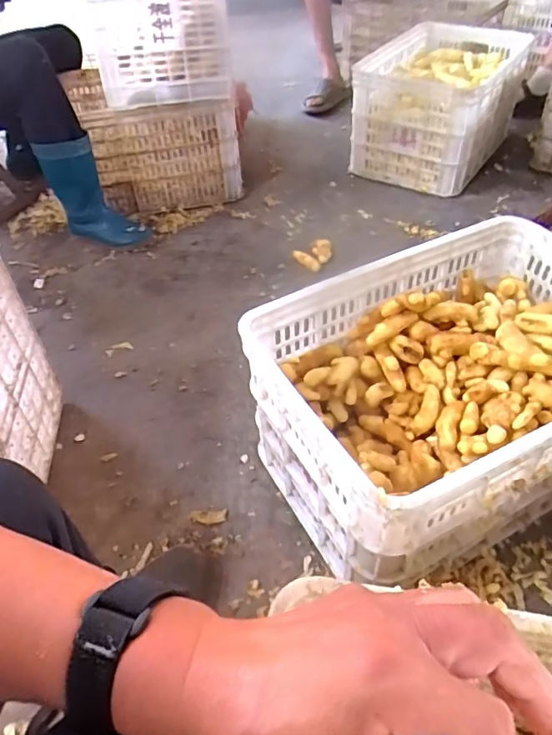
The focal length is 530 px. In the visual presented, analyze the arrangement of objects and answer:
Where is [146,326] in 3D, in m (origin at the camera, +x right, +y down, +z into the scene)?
(-0.282, -0.090, 1.162)

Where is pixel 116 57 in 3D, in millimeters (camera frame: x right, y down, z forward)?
(-353, -686, 1181)

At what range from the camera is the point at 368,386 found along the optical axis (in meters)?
0.83

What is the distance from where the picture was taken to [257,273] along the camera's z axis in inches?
49.85

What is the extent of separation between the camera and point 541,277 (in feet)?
2.84

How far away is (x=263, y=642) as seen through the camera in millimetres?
222

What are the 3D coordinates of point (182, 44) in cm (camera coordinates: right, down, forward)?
(-21.0, -72.3, 119.6)

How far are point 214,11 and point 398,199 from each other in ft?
2.15

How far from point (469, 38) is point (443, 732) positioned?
1.84m

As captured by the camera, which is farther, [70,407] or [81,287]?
[81,287]

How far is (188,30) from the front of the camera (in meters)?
1.17

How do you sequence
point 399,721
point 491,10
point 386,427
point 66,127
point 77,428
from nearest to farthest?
point 399,721 → point 386,427 → point 77,428 → point 66,127 → point 491,10

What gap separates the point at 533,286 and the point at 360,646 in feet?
2.66

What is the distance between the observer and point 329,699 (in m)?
0.19

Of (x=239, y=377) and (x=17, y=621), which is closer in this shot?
(x=17, y=621)

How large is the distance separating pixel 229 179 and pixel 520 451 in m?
1.17

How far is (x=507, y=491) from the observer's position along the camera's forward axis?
64.8cm

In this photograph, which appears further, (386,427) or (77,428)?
(77,428)

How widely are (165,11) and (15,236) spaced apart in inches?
27.32

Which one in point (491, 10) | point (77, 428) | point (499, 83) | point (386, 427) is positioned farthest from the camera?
point (491, 10)

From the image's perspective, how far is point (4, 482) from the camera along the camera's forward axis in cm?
37.0

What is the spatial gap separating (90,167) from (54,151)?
0.285ft

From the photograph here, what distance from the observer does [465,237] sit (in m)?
0.84
